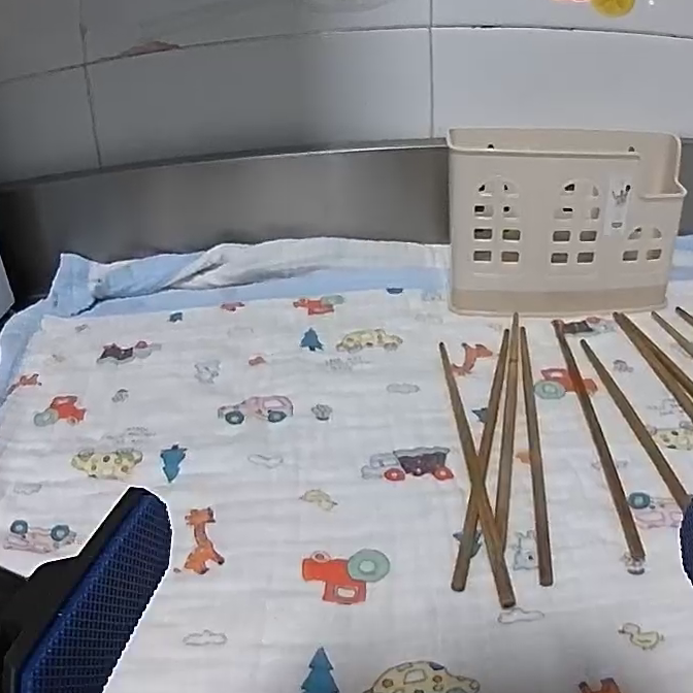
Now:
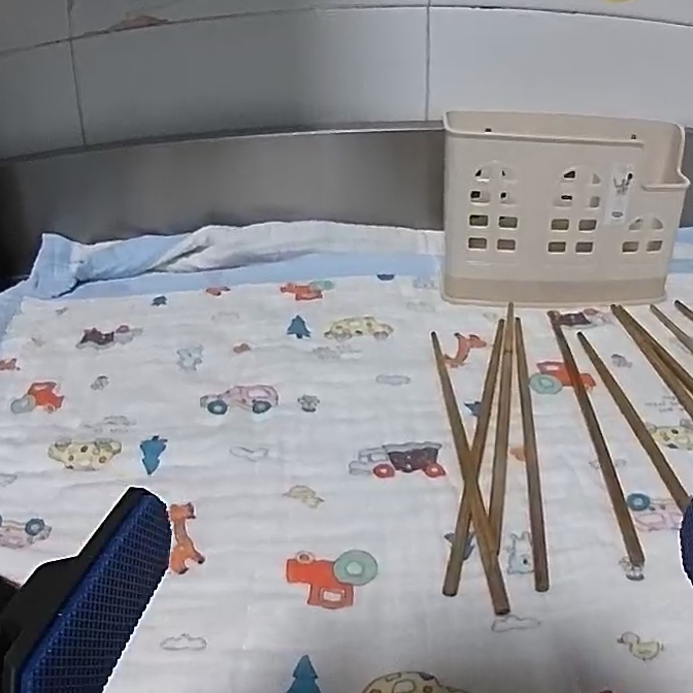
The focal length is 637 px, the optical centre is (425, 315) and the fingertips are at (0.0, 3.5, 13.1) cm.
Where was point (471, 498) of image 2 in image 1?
[478, 499]
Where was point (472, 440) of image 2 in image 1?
[479, 445]
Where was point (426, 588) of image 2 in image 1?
[436, 584]
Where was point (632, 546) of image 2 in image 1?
[633, 542]
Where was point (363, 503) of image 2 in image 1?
[375, 506]
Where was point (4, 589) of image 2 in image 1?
[16, 590]
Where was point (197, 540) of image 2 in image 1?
[216, 543]
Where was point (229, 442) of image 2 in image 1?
[246, 450]
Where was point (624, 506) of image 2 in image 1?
[625, 505]
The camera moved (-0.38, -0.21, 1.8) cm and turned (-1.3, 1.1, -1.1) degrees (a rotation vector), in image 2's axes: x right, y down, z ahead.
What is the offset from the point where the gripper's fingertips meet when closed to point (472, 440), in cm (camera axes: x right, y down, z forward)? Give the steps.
Match in image 1: (479, 445)
Lens distortion: small
With the camera's turn undone = (479, 445) rotated by (1.3, -1.1, 1.1) degrees = (464, 431)
Disparity in y = 431 - 440 = -9 px, too small to triangulate
Estimated depth ≈ 37.6 cm
Right of the camera = (x - centre x) · depth / focal length = (472 - 425) · 37.6 / 637 = 2.8 cm
Down from the camera = (y - centre y) · depth / focal length = (440 - 315) · 37.6 / 637 = 7.4 cm
Offset = (right, down, depth) - fingertips = (2.8, 7.4, 37.6) - (0.0, 3.5, 13.1) = (2.8, 3.9, 24.5) cm
If I closed now, would that point be between the fingertips? no
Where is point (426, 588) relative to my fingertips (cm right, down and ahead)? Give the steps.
Match in image 1: (436, 584)
Lens distortion: noticeable, but triangulation still works here
With the camera's turn undone = (436, 584) rotated by (1.3, -1.1, 1.1) degrees = (419, 567)
Disparity in y = 567 - 588 = -21 px
Pixels from centre = 567 - 315 = 252 px
Depth = (focal length · move down - pixels from centre · move ahead) / disparity = (637 · (-0.21) - 252 · 1.8) / (-21) = (-133.77 - 453.6) / (-21) = -587.37 / (-21) = 28.0 cm
Right of the camera ≈ 0.0 cm
Down from the camera ≈ 12.8 cm
Offset = (right, down, depth) - fingertips = (0.0, 12.8, 28.0) - (0.0, 3.5, 13.1) = (0.0, 9.3, 14.9) cm
If I closed now, would that point be between the fingertips? no
